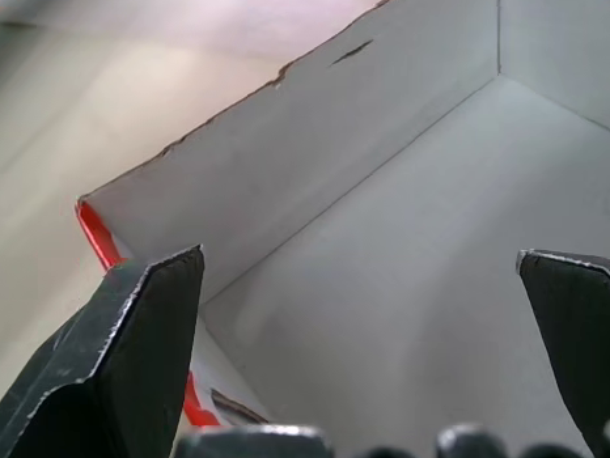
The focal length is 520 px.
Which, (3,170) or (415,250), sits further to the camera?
(3,170)

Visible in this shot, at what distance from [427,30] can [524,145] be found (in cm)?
6.8

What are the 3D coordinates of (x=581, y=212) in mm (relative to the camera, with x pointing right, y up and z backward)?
(111, 7, -202)

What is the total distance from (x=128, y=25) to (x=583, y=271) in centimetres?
36.6

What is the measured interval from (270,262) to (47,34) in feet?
0.927

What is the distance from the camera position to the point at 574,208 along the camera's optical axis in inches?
8.04

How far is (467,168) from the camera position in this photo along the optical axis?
23.0 centimetres

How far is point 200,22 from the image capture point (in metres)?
0.350

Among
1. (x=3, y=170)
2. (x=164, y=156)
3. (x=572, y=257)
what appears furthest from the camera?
(x=3, y=170)

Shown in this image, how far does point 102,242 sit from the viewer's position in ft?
0.511

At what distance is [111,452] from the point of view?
0.061m

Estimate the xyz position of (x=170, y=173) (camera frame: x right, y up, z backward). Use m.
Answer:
(-0.046, 0.019, -0.179)

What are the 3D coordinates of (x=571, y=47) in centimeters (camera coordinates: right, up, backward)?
(11.0, 7.5, -20.9)

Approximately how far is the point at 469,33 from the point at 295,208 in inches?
4.30

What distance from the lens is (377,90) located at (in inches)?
8.48

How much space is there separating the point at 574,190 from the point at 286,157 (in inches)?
4.69

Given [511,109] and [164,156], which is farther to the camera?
[511,109]

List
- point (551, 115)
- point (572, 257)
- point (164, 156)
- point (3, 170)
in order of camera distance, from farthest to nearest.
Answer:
point (3, 170), point (551, 115), point (164, 156), point (572, 257)

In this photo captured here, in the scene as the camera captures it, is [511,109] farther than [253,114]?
Yes

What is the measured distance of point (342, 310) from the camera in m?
0.206

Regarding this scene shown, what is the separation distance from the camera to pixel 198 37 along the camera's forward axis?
0.340 m

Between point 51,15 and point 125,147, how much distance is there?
18.3cm

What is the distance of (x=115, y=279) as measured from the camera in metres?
0.075
